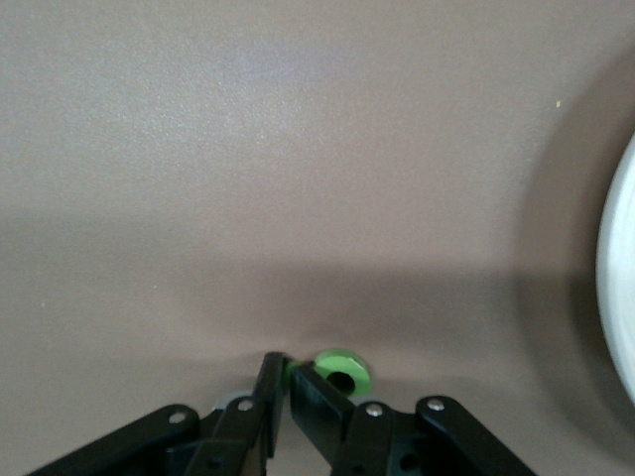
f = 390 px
the camera and pixel <483, 334> more than 10 inches apart?
1. Yes
2. No
2. No
What's the distance to pixel <294, 336> from the camera position?
1. 3.4 inches
2. 6.2 inches
2. 6.2 inches
please estimate depth for pixel <156, 300>
1. 17.0 inches
2. 12.1 inches
3. 8.7 inches
4. 6.2 inches
4. 6.2 inches
What is the distance between the camera and pixel <191, 133>?
1. 2.8 inches
2. 5.9 inches
2. 5.9 inches
Estimate the true distance between pixel <483, 334> and pixel <191, 133>.
1. 5.6 inches
2. 9.5 inches
1. 5.6 inches
Checking: how far is pixel <284, 33> from my camera right now?
1. 5.8 inches
2. 2.8 inches
3. 1.3 inches
4. 12.2 inches
1. 5.8 inches
